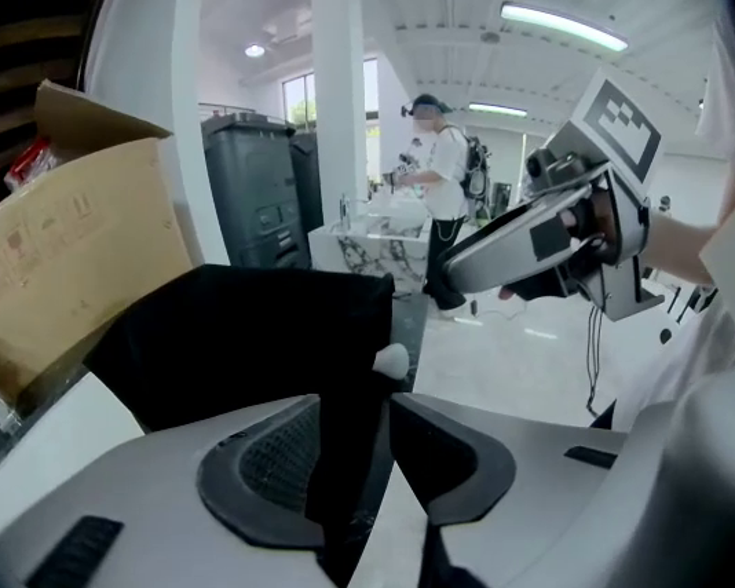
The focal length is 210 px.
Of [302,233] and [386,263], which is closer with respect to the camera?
[386,263]

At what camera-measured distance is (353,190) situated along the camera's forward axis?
1153 millimetres

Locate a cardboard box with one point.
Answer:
[58, 260]

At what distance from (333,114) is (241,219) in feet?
2.60

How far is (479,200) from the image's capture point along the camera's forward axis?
141.9cm

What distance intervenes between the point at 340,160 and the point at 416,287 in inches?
34.87

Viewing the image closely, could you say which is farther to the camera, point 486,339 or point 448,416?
point 486,339

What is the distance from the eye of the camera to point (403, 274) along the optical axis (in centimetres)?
74.7

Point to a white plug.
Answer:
(390, 361)

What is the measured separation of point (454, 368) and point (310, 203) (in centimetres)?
141.1

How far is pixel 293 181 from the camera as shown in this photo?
3.519ft

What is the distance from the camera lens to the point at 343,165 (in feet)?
3.59

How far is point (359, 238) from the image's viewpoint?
732mm

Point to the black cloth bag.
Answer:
[252,333]

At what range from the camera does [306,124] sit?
475.2cm

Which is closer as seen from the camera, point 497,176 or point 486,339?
point 486,339

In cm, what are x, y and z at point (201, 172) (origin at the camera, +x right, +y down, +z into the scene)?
(-52.8, -39.4, 49.8)

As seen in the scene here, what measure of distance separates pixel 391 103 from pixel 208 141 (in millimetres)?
5398

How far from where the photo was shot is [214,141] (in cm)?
61.4

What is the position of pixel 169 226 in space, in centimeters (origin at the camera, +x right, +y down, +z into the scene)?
(-39.5, -13.7, 30.7)
